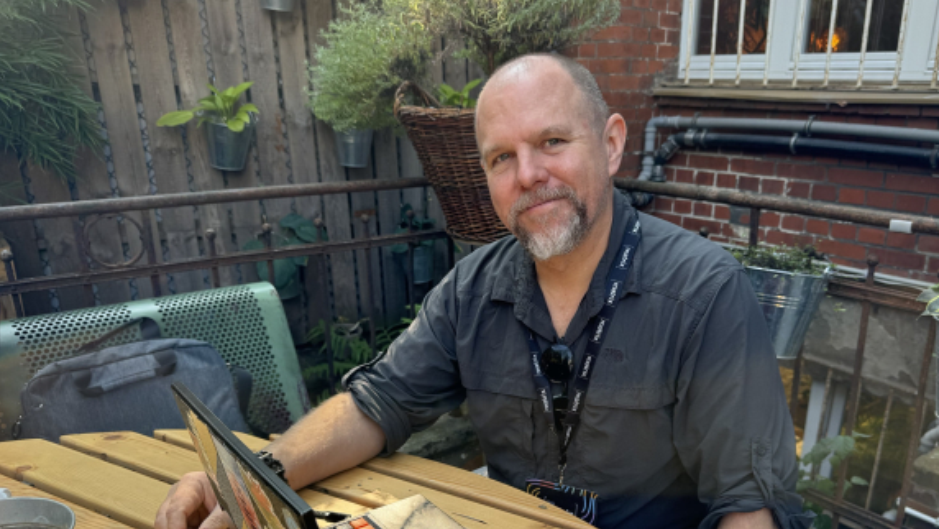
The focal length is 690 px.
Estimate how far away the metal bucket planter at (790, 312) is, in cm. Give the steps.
Endpoints: (784, 271), (784, 360)
True size ≈ 31.1 cm
Apparent size = 360 - 271 = 89 px
Distance = focal length × true size / apparent size = 690 × 31.1 / 89 = 241.1 cm
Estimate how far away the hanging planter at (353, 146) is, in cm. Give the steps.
Endpoints: (353, 129), (353, 168)
True size ≈ 21.5 cm
Apparent size = 168 - 129 = 39 px
Distance = focal length × true size / apparent size = 690 × 21.5 / 39 = 380.4 cm
